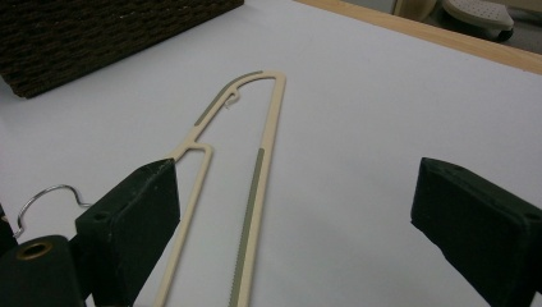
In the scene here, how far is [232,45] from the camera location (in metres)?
0.409

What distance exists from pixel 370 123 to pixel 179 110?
0.686 feet

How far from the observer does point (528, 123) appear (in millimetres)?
273

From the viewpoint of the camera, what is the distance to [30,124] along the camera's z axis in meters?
0.315

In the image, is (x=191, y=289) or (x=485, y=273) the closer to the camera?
(x=485, y=273)

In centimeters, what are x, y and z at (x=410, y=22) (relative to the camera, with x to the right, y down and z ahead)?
(23.7, -22.0, 46.4)

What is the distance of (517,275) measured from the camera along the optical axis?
0.211ft

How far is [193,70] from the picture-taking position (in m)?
0.369

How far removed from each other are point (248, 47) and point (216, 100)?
0.127 m

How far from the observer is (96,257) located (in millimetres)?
62

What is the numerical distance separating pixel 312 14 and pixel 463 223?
457 millimetres

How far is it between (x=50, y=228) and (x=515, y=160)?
15.90 inches

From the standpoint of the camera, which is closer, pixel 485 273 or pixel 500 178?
pixel 485 273

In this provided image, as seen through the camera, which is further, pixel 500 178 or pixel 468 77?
pixel 468 77

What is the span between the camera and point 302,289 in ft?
0.611

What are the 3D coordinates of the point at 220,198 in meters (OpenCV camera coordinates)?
(-0.043, 0.039, 0.237)

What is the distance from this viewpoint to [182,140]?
28.5cm

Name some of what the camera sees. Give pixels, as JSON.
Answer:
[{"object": "loose hanger", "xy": [261, 177]}]
